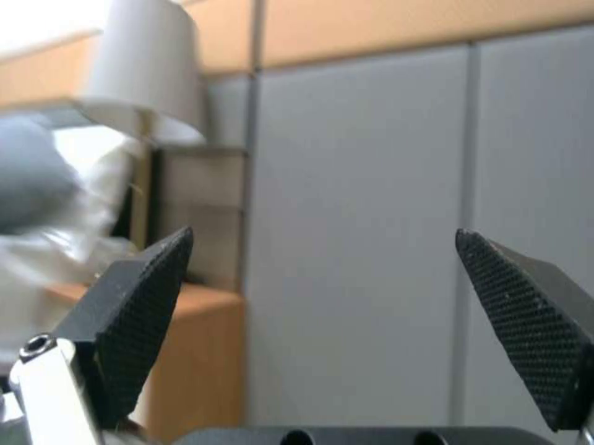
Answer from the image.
Give me the range from the camera to the surface at column 450, row 259. Measure in m.
Roughly 0.59 meters

Please estimate how far the surface at column 119, row 44 lies from the surface at column 334, row 57. Measure in m.
Roughly 0.49 meters

the surface at column 334, row 57 further from lens than the surface at column 244, row 289
No

Estimate, in the real 3D scene, the distance from the surface at column 367, row 82 to the surface at column 160, row 127. Measure in m.
Roughly 0.62 meters

Can you tell how far the surface at column 413, row 34 is from the camera? Measure in m.
Roughly 0.63 meters

